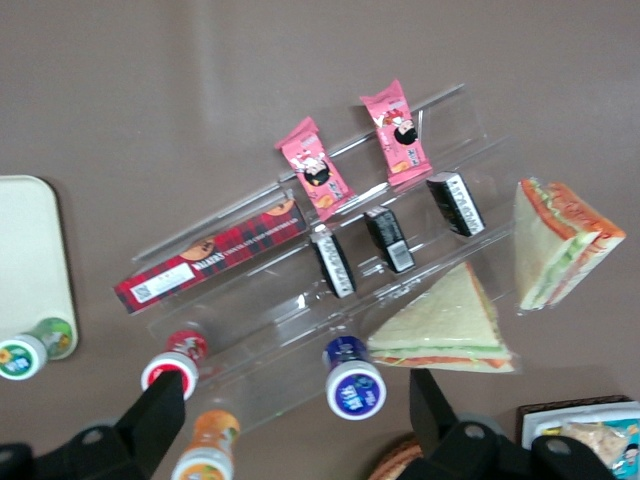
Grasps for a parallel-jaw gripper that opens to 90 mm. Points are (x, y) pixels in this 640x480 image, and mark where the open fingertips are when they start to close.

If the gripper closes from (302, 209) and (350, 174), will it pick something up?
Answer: No

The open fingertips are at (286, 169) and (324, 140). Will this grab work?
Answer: Yes

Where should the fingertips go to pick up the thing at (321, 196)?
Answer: [[279, 164], [343, 166]]

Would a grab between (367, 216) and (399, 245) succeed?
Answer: No

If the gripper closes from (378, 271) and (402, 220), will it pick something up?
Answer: Yes

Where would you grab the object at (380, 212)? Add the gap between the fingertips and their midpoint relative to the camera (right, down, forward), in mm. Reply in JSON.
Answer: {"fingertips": [[367, 247], [405, 228]], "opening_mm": 51, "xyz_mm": [74, -3, 463]}

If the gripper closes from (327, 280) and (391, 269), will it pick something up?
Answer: No

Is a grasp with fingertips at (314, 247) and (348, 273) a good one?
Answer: No

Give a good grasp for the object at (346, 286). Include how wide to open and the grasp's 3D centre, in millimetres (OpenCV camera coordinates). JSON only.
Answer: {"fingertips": [[311, 269], [351, 251]], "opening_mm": 53, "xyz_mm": [8, 24, 462]}

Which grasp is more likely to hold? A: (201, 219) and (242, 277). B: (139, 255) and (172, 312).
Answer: A

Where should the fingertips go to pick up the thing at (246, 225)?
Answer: [[202, 229], [227, 275]]

